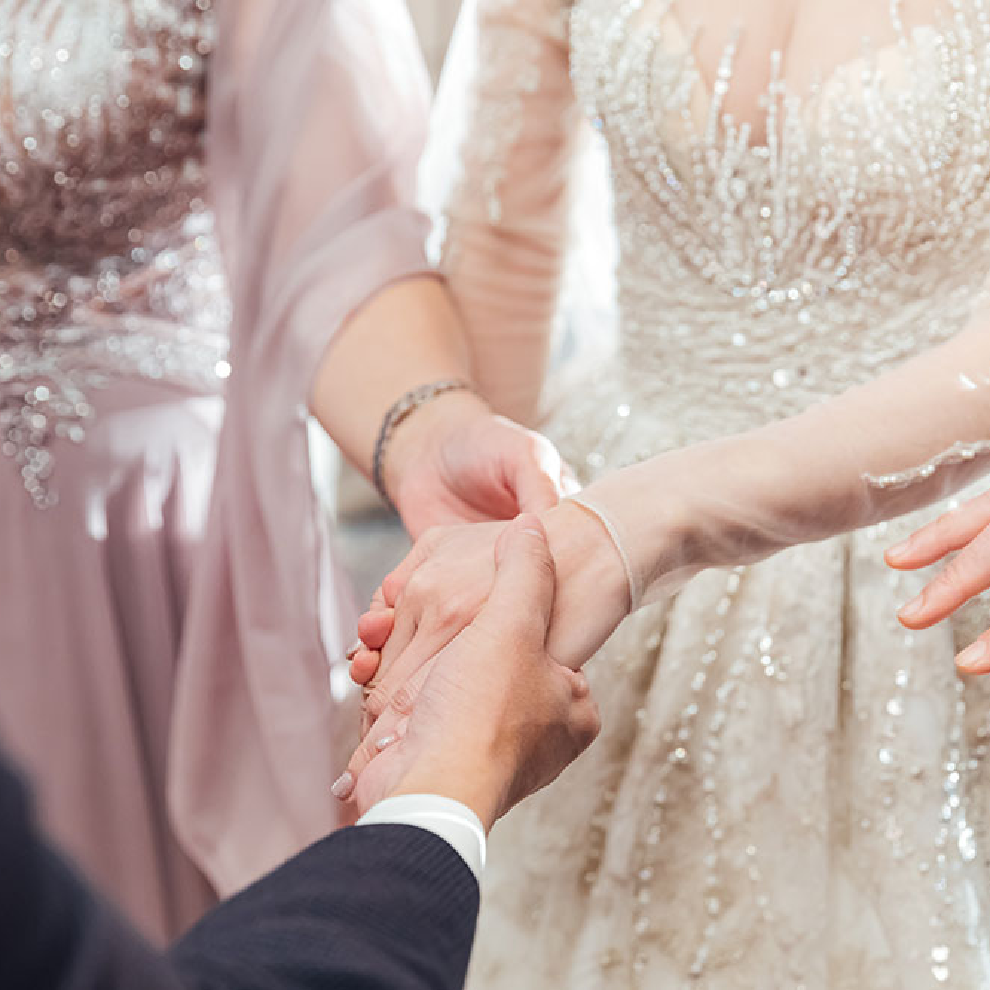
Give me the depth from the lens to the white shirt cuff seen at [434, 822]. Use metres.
1.158
